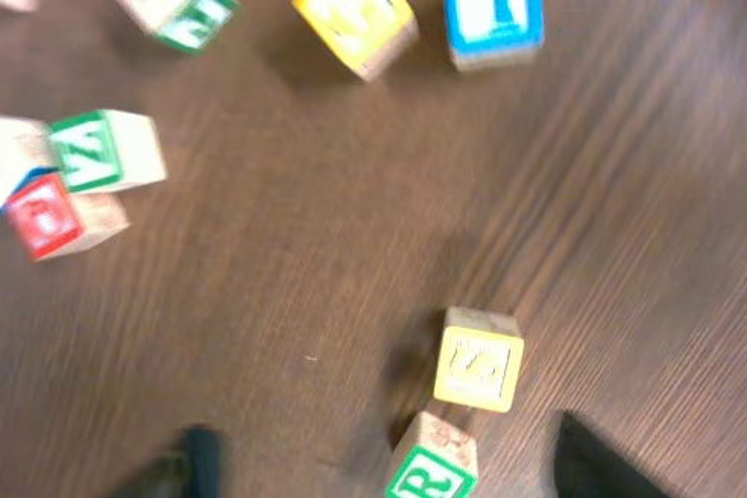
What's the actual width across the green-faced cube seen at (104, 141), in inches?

~1.7 in.

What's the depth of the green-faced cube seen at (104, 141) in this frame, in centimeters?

~20.4 cm.

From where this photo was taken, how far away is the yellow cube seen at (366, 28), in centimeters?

~17.6 cm.

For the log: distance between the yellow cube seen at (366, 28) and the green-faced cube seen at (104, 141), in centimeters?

~11.8 cm.

